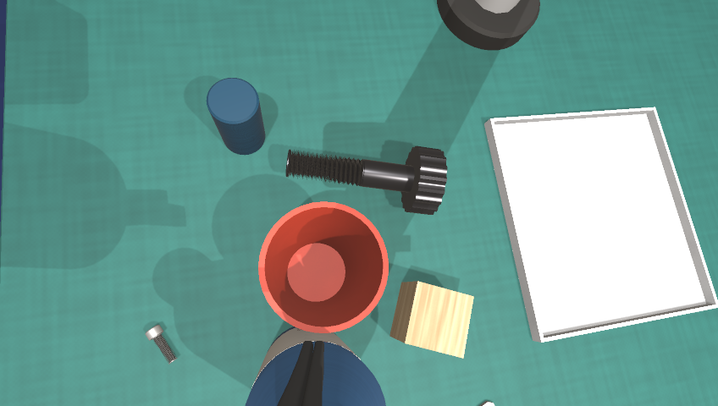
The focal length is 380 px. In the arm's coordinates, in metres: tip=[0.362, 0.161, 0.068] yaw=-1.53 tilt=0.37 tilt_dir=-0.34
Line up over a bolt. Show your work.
Bolt: at (161, 342)
Spot straight below the gripper: (305, 329)
Error right in the picture ≈ -0.087 m
Error up in the picture ≈ -0.015 m
Picture right, in the arm's axes = (cos(yaw), sin(yaw)) = (cos(-1.53), sin(-1.53)) = (0.041, -0.999)
Picture up, in the arm's axes = (-sin(yaw), cos(yaw)) = (0.999, 0.041)
Move = error right · picture right + error up · picture up = -0.087 · (0.041, -0.999) + (-0.015) · (0.999, 0.041) = (-0.019, 0.086) m
Target = tip + move = (0.362, 0.161) + (-0.019, 0.086) = (0.343, 0.247) m
Length of the move = √((-0.019)² + 0.086²) = 0.088 m
Lined up to begin with (within 0.02 m)? 0.088 ≥ 0.02, so no
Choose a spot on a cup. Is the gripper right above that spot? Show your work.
Cup: at (323, 267)
Spot straight below the gripper: (305, 329)
Error right in the picture ≈ 0.013 m
Error up in the picture ≈ 0.034 m
Picture right, in the arm's axes = (cos(yaw), sin(yaw)) = (cos(-1.53), sin(-1.53)) = (0.041, -0.999)
Picture up, in the arm's axes = (-sin(yaw), cos(yaw)) = (0.999, 0.041)
Move = error right · picture right + error up · picture up = 0.013 · (0.041, -0.999) + 0.034 · (0.999, 0.041) = (0.034, -0.012) m
Target = tip + move = (0.362, 0.161) + (0.034, -0.012) = (0.396, 0.149) m
Length of the move = √(0.034² + (-0.012)²) = 0.036 m
Lined up (within 0.02 m)? 0.036 ≥ 0.02, so no
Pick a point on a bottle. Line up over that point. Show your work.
Bottle: at (338, 372)
Spot straight below the gripper: (305, 329)
Error right in the picture ≈ 0.012 m
Error up in the picture ≈ -0.011 m
Picture right, in the arm's axes = (cos(yaw), sin(yaw)) = (cos(-1.53), sin(-1.53)) = (0.041, -0.999)
Picture up, in the arm's axes = (-sin(yaw), cos(yaw)) = (0.999, 0.041)
Move = error right · picture right + error up · picture up = 0.012 · (0.041, -0.999) + (-0.011) · (0.999, 0.041) = (-0.010, -0.012) m
Target = tip + move = (0.362, 0.161) + (-0.010, -0.012) = (0.352, 0.149) m
Length of the move = √((-0.010)² + (-0.012)²) = 0.016 m
Lined up to begin with (within 0.02 m)? 0.016 < 0.02, so yes
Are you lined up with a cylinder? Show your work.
Cylinder: at (237, 115)
Spot straight below the gripper: (305, 329)
Error right in the picture ≈ -0.045 m
Error up in the picture ≈ 0.120 m
Picture right, in the arm's axes = (cos(yaw), sin(yaw)) = (cos(-1.53), sin(-1.53)) = (0.041, -0.999)
Picture up, in the arm's axes = (-sin(yaw), cos(yaw)) = (0.999, 0.041)
Move = error right · picture right + error up · picture up = -0.045 · (0.041, -0.999) + 0.120 · (0.999, 0.041) = (0.118, 0.050) m
Target = tip + move = (0.362, 0.161) + (0.118, 0.050) = (0.480, 0.211) m
Length of the move = √(0.118² + 0.050²) = 0.128 m
Lined up (within 0.02 m)? 0.128 ≥ 0.02, so no
